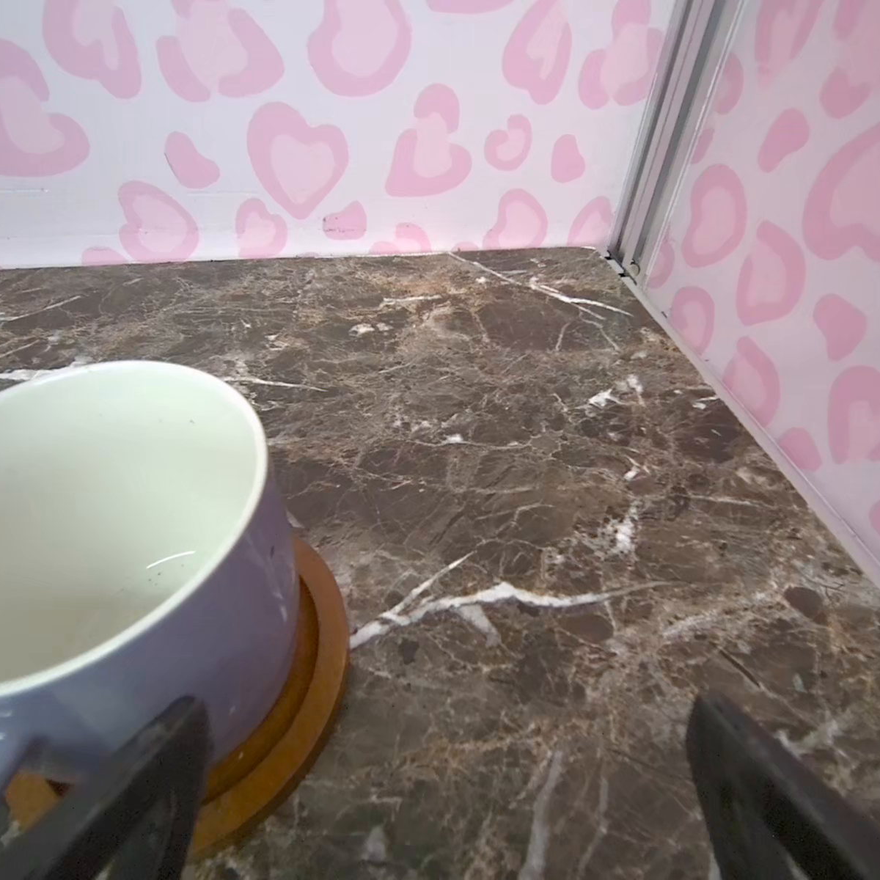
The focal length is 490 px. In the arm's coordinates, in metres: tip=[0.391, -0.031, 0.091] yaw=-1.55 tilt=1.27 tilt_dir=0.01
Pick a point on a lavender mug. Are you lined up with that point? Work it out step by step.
Lavender mug: at (52, 548)
Spot straight below the gripper: (432, 823)
Error right in the picture ~ -0.118 m
Error up in the picture ~ 0.056 m
Picture right, in the arm's axes = (cos(yaw), sin(yaw)) = (cos(-1.55), sin(-1.55)) = (0.021, -1.000)
Picture up, in the arm's axes = (-sin(yaw), cos(yaw)) = (1.000, 0.021)
Move = error right * picture right + error up * picture up = -0.118 * (0.021, -1.000) + 0.056 * (1.000, 0.021) = (0.054, 0.119) m
New position = tip + move = (0.391, -0.031) + (0.054, 0.119) = (0.445, 0.088) m
Distance to move = sqrt(0.054**2 + 0.119**2) = 0.131 m
Lined up (within 0.02 m)? 0.131 >= 0.02, so no
